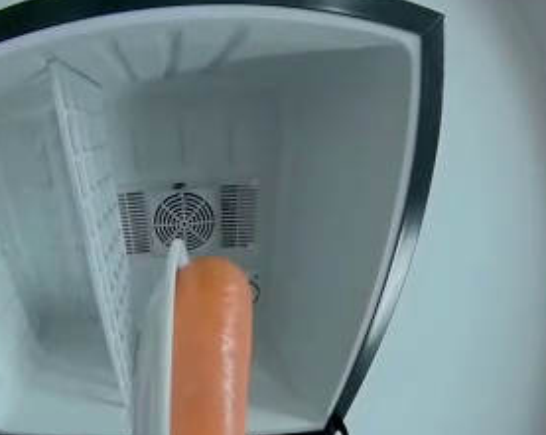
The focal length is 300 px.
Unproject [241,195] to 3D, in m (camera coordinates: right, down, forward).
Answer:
(-0.041, -0.029, 0.416)

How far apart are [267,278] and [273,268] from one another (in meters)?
0.02

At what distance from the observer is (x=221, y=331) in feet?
0.41

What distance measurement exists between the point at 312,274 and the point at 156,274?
21.6 centimetres

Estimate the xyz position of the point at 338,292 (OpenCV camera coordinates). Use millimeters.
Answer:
(66, 70, 302)

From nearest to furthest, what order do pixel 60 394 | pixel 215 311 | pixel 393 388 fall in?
pixel 215 311 < pixel 60 394 < pixel 393 388

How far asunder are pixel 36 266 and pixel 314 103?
0.41 metres

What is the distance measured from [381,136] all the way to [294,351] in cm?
26.5

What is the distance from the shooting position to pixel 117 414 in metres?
0.26

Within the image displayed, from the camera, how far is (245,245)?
438mm

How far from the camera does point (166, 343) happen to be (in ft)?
0.32

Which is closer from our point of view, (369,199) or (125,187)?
(369,199)

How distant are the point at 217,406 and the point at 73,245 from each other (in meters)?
0.36

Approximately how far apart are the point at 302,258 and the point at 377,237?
13.2 cm

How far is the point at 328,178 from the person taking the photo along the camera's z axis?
0.32 meters

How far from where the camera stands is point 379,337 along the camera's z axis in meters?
0.28

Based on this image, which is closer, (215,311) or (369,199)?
(215,311)

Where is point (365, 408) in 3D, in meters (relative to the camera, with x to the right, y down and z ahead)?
(0.343, 0.578, 0.879)

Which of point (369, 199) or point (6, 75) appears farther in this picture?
point (369, 199)

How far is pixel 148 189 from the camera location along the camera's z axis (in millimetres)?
372

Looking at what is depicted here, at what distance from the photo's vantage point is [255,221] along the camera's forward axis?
0.43 meters

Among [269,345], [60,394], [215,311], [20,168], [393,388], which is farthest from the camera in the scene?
[393,388]

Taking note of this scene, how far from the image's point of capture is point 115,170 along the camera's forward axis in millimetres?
350
